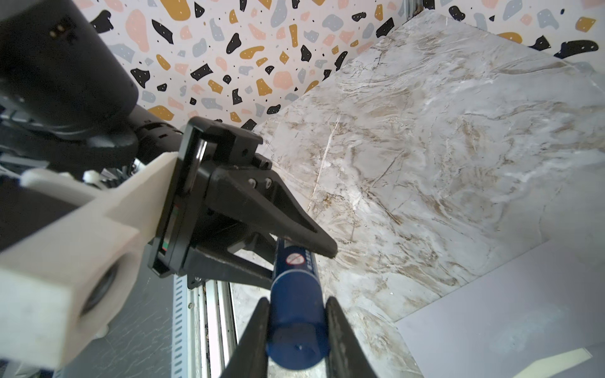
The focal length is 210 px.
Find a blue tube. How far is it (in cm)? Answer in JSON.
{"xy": [297, 340], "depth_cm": 7.9}
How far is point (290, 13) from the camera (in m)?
0.536
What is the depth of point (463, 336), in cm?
25.8
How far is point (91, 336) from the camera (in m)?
0.077
